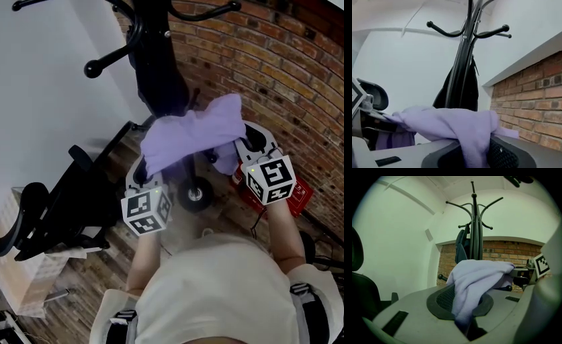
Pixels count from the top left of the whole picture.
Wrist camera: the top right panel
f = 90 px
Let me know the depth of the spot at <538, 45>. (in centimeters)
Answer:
about 23.3cm
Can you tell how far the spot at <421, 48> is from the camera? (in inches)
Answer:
about 51.1in
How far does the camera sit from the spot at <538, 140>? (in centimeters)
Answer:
about 23.3cm
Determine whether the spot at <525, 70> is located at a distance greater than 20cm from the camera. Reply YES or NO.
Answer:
YES
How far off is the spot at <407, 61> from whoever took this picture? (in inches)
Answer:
about 48.9in
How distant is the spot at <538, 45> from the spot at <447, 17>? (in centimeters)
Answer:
about 163.6cm
